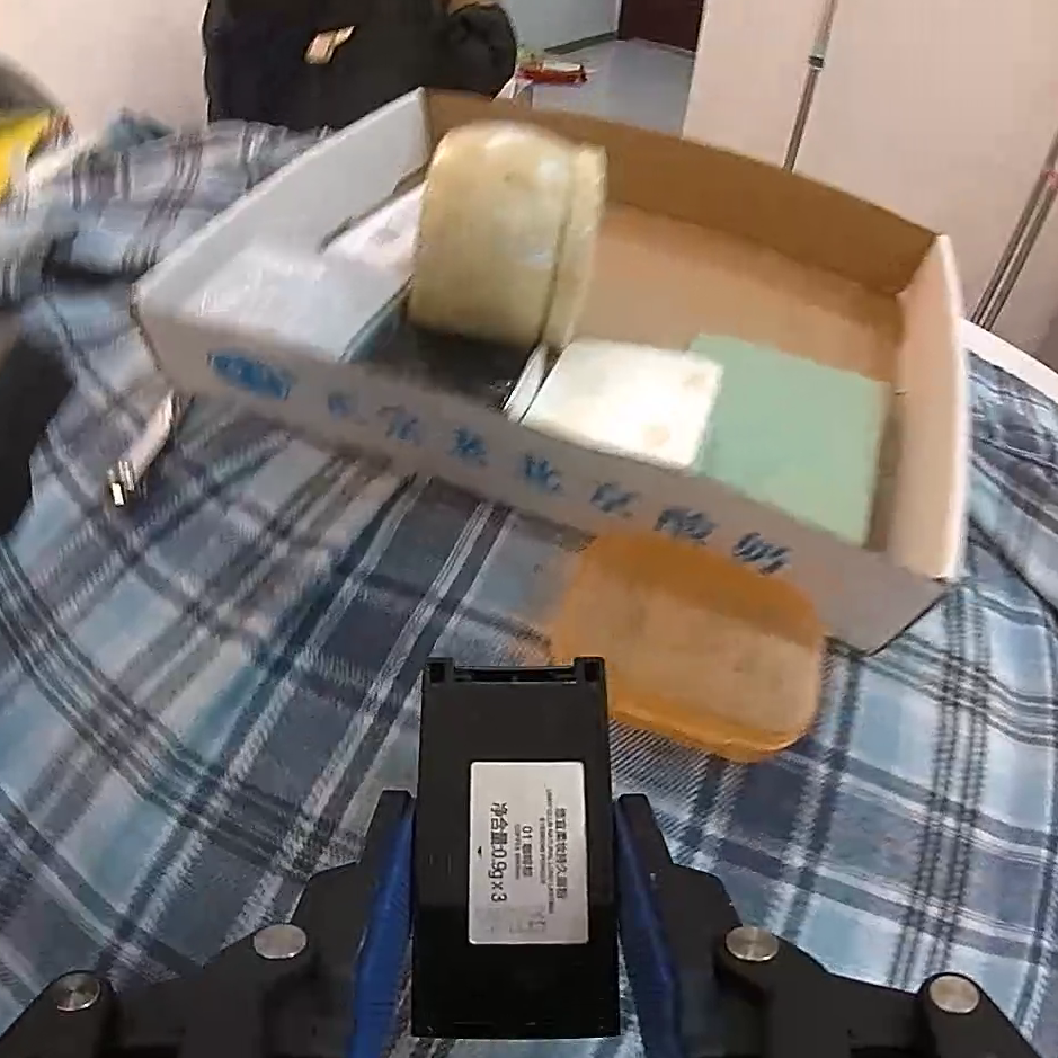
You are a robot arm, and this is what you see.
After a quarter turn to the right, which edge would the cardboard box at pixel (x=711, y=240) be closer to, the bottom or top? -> bottom
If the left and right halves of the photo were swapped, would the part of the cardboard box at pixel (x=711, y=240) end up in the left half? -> yes
